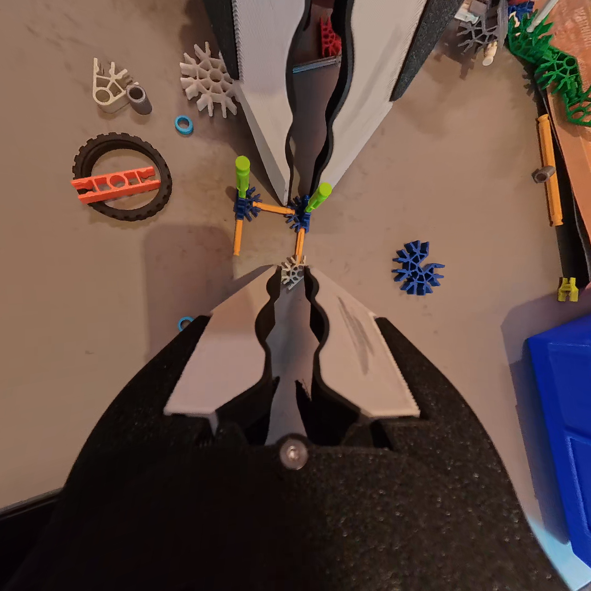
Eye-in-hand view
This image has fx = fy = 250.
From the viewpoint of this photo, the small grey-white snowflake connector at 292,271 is 15.4 centimeters away.
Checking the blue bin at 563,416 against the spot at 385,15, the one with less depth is the spot at 385,15.
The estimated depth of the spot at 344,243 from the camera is 16.5 centimeters.
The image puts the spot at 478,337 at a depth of 18.8 centimeters.
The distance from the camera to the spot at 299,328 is 15.8 centimeters.
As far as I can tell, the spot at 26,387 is 12.6 centimeters from the camera.
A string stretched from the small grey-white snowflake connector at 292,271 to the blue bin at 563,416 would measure 21.0 centimeters.
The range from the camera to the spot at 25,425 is 12.6 centimeters.
